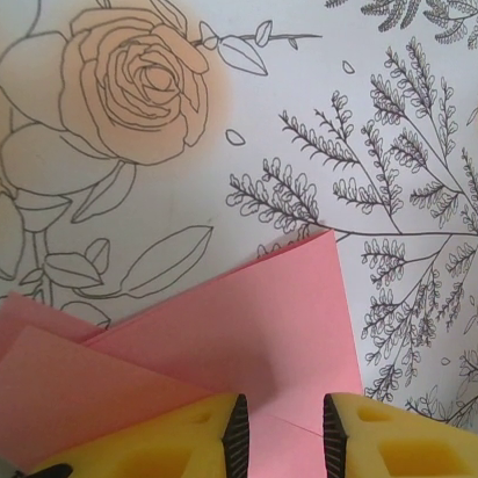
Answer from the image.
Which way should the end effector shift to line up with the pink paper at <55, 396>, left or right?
left

